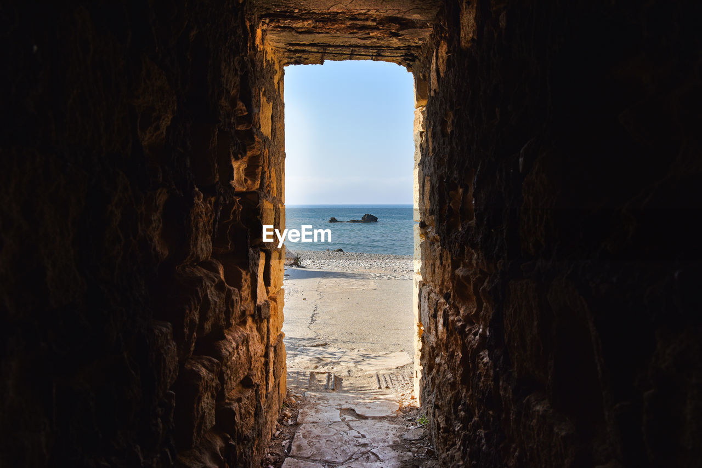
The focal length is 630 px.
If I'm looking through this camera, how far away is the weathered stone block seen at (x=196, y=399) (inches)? 92.7 in or so.
